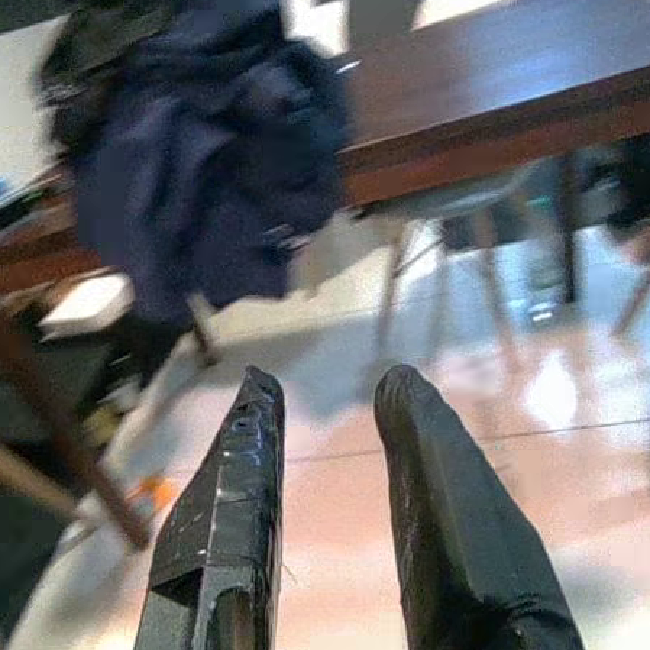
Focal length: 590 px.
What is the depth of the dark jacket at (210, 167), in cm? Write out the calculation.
True span ≈ 28.2 cm
Edge pixels: (136, 290), (288, 40)
Span in the image = √((288 − 136)² + (290 − 40)²) = 293 px
Depth = focal length × true span ÷ span in the image = 590 × 28.2 ÷ 293 = 56.8 cm
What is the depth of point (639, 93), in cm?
53.5
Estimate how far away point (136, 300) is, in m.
0.608
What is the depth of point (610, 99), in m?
0.540
